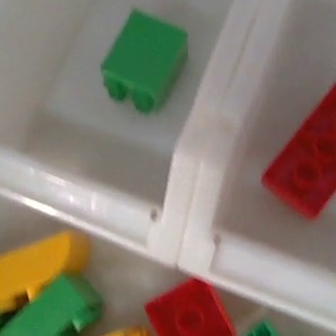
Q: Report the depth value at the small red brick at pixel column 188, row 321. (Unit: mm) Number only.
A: 237
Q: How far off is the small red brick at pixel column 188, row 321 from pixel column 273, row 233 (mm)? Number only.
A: 60
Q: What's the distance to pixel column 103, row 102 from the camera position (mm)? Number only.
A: 288
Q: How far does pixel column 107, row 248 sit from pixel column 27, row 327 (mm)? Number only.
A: 56
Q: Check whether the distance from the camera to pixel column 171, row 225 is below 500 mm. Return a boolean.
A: True
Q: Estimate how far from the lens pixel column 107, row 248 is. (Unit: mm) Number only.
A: 272
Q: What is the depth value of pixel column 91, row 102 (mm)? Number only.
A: 288
